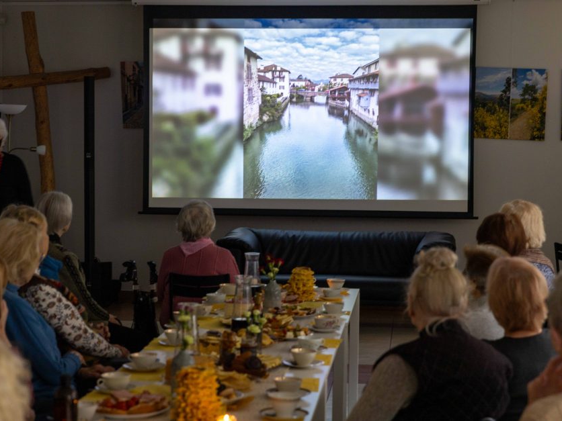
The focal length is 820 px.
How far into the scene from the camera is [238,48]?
8365mm

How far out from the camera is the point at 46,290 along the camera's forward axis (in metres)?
3.32

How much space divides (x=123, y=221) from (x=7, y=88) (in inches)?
69.4

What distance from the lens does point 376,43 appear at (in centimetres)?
818

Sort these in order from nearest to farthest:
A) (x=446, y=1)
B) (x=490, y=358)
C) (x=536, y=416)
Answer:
(x=536, y=416) < (x=490, y=358) < (x=446, y=1)

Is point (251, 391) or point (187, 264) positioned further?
point (187, 264)

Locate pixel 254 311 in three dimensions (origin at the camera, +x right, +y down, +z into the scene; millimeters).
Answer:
(-97, 369, 3011)

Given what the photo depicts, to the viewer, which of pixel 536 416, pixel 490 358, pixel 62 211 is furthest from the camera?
pixel 62 211

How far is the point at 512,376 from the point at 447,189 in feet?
18.3

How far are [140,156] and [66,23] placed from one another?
1590mm

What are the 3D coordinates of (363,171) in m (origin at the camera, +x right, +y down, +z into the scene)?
(0.83, -0.39, 8.29)

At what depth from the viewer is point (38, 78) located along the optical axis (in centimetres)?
819

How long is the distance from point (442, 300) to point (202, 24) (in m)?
6.30

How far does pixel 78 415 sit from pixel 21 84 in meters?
6.43

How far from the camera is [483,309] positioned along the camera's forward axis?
3331mm

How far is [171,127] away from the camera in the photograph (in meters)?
8.42

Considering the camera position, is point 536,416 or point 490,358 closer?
point 536,416

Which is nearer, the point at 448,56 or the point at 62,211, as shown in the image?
the point at 62,211

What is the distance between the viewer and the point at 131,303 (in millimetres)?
8550

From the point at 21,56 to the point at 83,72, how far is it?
910 mm

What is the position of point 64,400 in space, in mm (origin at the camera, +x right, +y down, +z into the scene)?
(-554, 486, 2110)

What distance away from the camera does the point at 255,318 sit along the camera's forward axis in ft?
9.80

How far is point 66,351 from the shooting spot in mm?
3528
